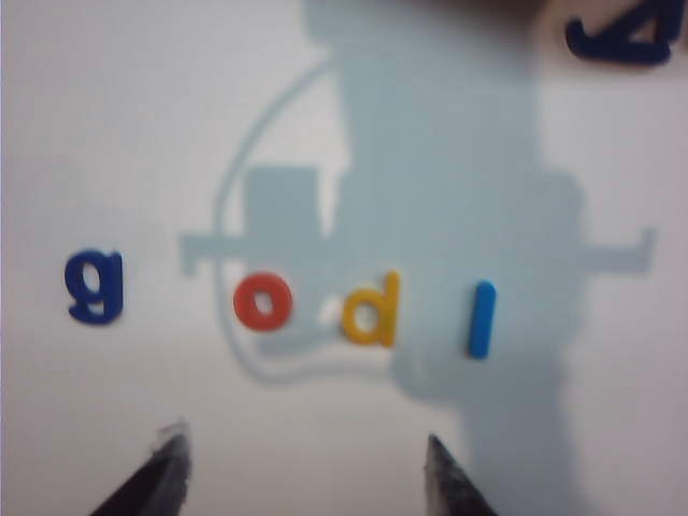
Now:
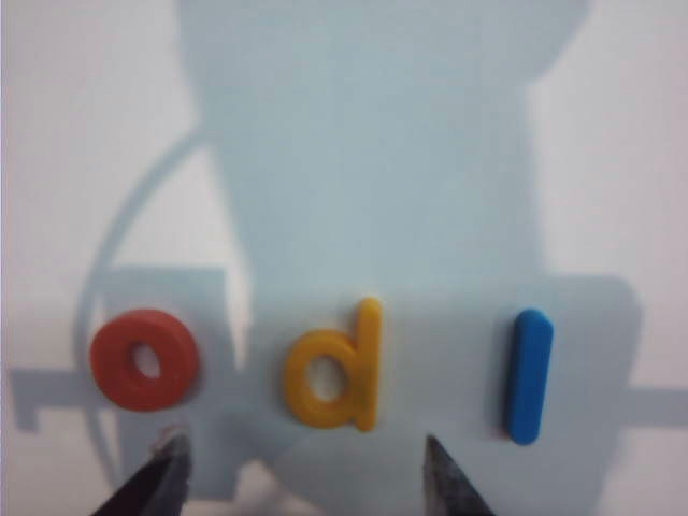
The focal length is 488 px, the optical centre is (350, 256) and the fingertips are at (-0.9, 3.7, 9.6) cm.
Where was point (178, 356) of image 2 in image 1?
[283, 299]
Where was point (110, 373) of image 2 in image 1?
[243, 307]
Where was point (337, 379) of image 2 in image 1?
[373, 316]
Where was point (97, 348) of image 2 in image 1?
[238, 293]
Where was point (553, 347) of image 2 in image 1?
[497, 303]
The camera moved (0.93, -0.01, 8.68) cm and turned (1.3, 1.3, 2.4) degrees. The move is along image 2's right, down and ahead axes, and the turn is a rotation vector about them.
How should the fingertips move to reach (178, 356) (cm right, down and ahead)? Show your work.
In image 1: (283, 299)
Lens distortion: small
Corrected for the turn = (283, 299) rotated by (-1.3, -1.3, -2.4) degrees = (274, 313)
Disparity in x = 274 - 178 = 96 px
Pixels from centre = 274 - 350 = -76 px
Depth = (focal length * move right - pixels from centre * move ahead) / disparity = (488 * 0.93 - (-76) * 8.68) / 96 = (453.84 - (-659.68)) / 96 = 1113.52 / 96 = 11.6 cm
Right of the camera = (x - centre x) * depth / focal length = (178 - 350) * 11.6 / 488 = -4.1 cm
Down from the camera = (y - centre y) * depth / focal length = (356 - 256) * 11.6 / 488 = 2.4 cm
Offset = (right, down, depth) - fingertips = (-4.1, 2.4, 11.6) - (-0.9, 3.7, 9.6) = (-3.2, -1.3, 2.0) cm
Would closing now pinch that exact spot? no
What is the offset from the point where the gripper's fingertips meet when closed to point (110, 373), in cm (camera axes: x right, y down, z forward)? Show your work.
In image 1: (243, 307)
Lens distortion: small
Corrected for the turn = (243, 307) rotated by (-1.3, -1.3, -2.4) degrees = (234, 323)
Disparity in x = 234 - 110 = 124 px
Pixels from centre = 234 - 350 = -116 px
Depth = (focal length * move right - pixels from centre * move ahead) / disparity = (488 * 0.93 - (-116) * 8.68) / 124 = (453.84 - (-1006.88)) / 124 = 1460.72 / 124 = 11.8 cm
Right of the camera = (x - centre x) * depth / focal length = (110 - 350) * 11.8 / 488 = -5.8 cm
Down from the camera = (y - centre y) * depth / focal length = (373 - 256) * 11.8 / 488 = 2.8 cm
Offset = (right, down, depth) - fingertips = (-5.8, 2.8, 11.8) - (-0.9, 3.7, 9.6) = (-4.9, -0.9, 2.2) cm
Would closing now pinch that exact spot? no
